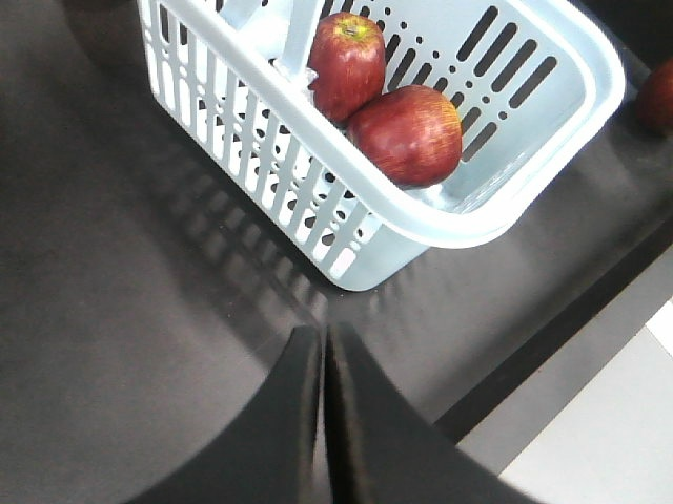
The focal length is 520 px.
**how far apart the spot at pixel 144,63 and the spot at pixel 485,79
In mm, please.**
256 mm

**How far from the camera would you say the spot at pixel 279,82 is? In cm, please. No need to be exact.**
23 cm

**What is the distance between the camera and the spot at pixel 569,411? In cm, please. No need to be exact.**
35 cm

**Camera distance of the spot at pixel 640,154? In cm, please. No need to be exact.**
50 cm

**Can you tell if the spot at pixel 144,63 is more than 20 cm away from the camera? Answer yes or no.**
Yes

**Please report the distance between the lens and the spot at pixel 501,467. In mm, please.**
275 mm

